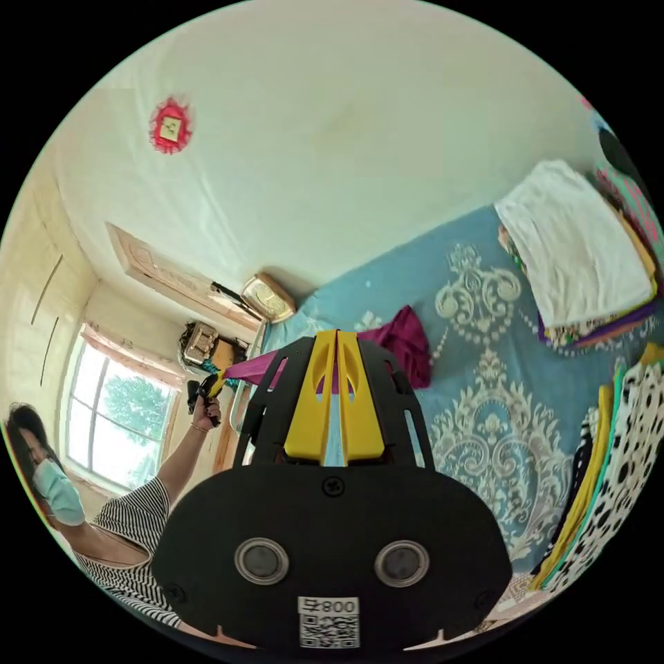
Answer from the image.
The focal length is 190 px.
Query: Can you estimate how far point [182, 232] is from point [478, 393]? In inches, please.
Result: Somewhere around 67.8 inches.
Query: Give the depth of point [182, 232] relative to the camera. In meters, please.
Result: Approximately 0.959 meters.
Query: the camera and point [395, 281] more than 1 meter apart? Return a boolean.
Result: False
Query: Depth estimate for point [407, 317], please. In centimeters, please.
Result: Approximately 63.5 centimeters.
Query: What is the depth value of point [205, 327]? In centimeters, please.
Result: I'd estimate 260.8 centimeters.
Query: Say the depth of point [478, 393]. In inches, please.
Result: It's about 15.2 inches away.
